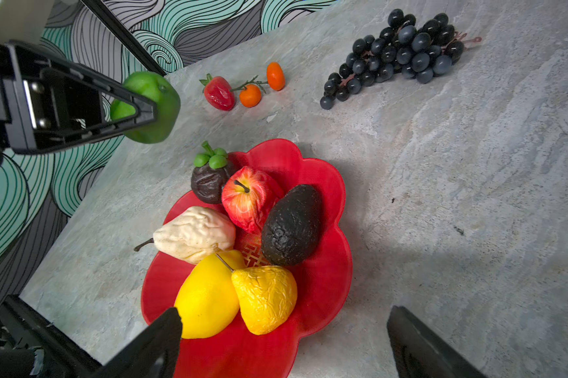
**Is the avocado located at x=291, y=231 wider than a width of 9.6cm? Return a boolean.**
false

**Does the yellow pear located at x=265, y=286 measure more than 7cm in width? Return a boolean.**
false

**In the image, to move the yellow pear to the apple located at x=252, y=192, is the direction down or up?**
up

**Camera directions only: what left/right, up/down and forward/back move takes the avocado located at x=291, y=231 to the apple located at x=252, y=192? Report lengths in centimeters. A rough figure will do.**
4cm to the left / 3cm up / 3cm forward

